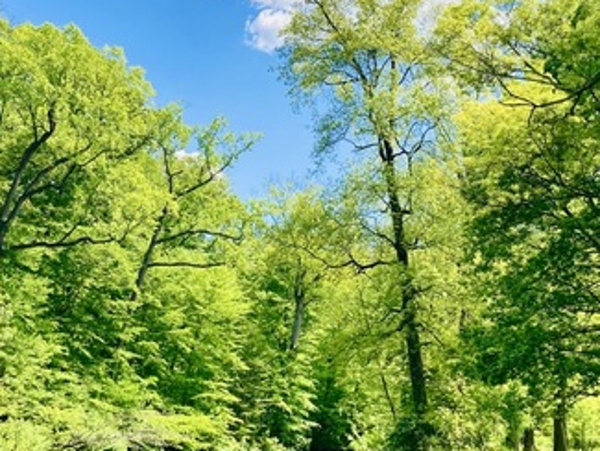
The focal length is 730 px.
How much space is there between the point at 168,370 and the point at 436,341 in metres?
21.0

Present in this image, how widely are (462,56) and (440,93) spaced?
2672 mm

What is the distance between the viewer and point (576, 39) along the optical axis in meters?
13.1

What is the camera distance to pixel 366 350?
22381mm

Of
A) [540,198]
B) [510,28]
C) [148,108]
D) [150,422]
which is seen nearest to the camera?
[540,198]

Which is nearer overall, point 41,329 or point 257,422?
point 41,329

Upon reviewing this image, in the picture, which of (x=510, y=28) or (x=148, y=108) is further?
(x=148, y=108)

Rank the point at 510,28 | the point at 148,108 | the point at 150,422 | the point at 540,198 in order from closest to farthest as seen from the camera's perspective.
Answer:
the point at 540,198 < the point at 510,28 < the point at 150,422 < the point at 148,108

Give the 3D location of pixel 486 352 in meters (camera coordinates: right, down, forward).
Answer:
(4.36, 2.96, 16.49)

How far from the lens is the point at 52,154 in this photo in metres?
33.7

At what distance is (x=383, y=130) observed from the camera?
69.9ft

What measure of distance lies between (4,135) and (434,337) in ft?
72.4

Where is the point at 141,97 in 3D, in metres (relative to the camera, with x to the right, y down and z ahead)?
(-7.46, -6.14, 37.15)

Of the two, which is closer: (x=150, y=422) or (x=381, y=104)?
(x=381, y=104)

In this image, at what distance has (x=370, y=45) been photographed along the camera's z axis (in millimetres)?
21859

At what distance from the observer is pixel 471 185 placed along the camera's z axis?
17.3 metres

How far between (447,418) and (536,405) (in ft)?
8.20

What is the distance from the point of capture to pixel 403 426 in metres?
19.9

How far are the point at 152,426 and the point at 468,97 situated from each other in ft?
60.6

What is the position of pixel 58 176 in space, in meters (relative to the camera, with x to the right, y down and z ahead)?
(-10.45, -2.09, 34.29)

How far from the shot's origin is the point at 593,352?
50.1ft

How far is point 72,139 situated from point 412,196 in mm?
17823

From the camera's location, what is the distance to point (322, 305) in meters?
45.9
